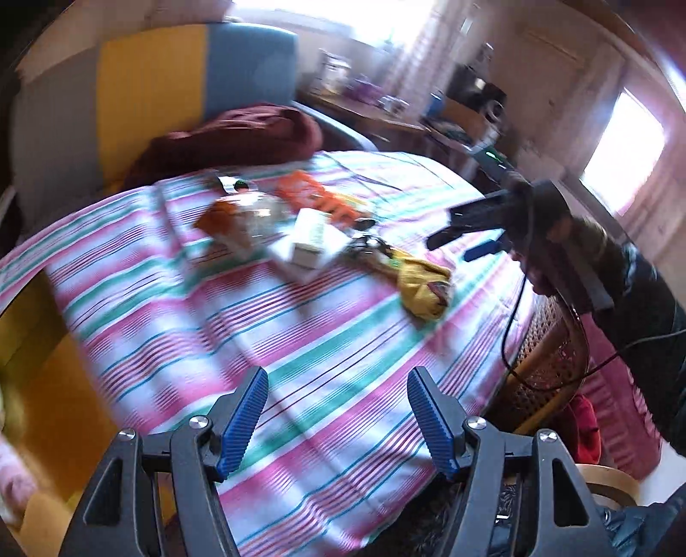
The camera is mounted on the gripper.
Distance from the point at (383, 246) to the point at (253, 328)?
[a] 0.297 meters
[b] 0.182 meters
[b] 0.182 meters
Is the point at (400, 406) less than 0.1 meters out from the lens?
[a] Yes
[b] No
[b] No
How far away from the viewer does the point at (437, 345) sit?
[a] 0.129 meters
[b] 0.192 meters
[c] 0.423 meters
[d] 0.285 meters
[d] 0.285 meters
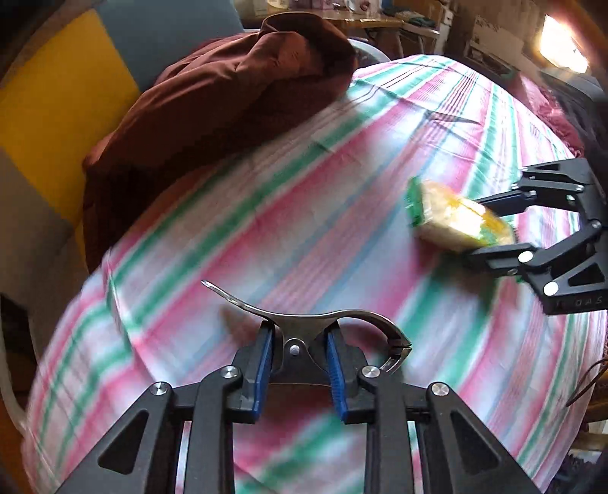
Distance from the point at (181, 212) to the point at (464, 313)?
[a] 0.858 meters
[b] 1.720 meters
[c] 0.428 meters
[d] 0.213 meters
[d] 0.213 meters
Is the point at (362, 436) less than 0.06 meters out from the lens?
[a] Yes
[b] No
[b] No
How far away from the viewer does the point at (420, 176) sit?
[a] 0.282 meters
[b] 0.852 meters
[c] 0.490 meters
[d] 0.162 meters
[d] 0.162 meters
